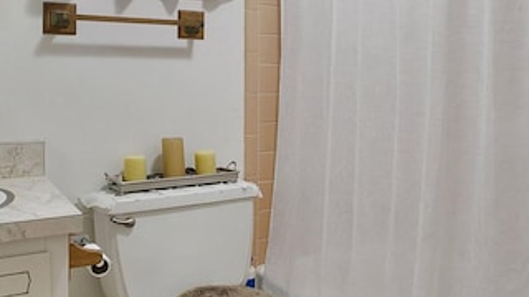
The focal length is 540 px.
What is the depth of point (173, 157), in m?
1.84
